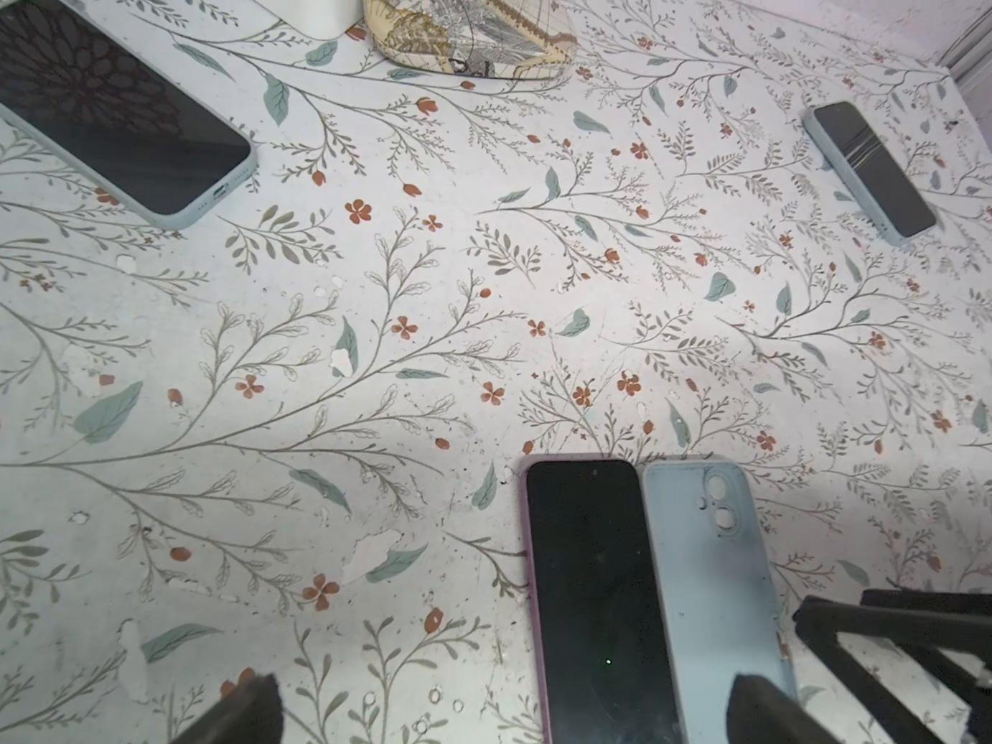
**How far off are the gripper fingertips from the light-blue phone case at (720, 600), in centimeters? A rough figure will do.**
22 cm

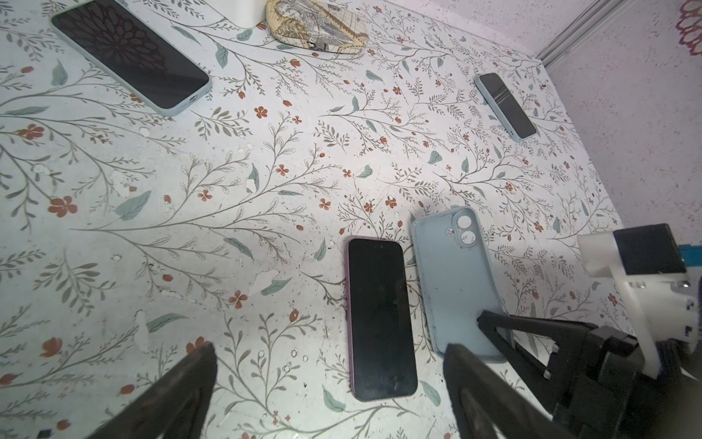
**How far off are the gripper fingertips from the light-blue phone case at (459, 291), in centimeters? A rough figure will do.**
23 cm

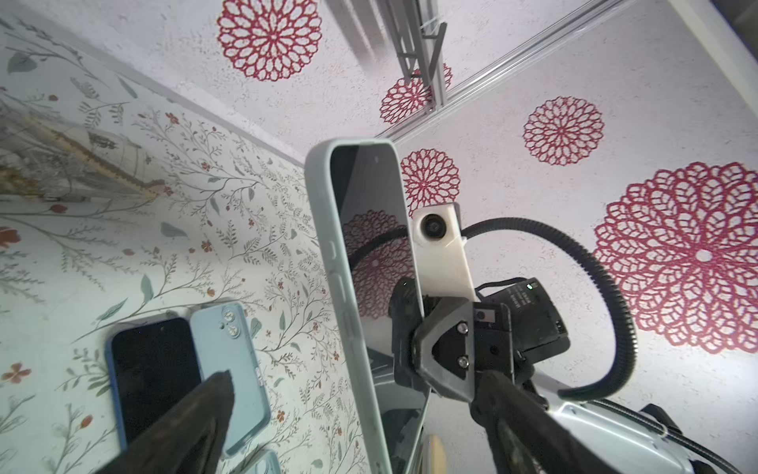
**How far off are the gripper fingertips from the phone case at (269, 459), in centimeters? A rough figure will do.**
31 cm

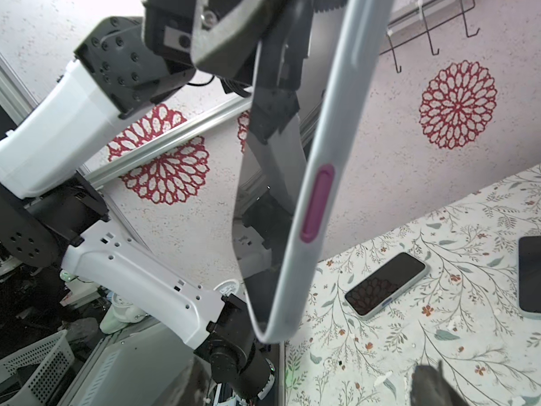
**How far off are the gripper fingertips from the pale blue silicone case at (314, 215), in centimeters? A rough figure will do.**
5 cm

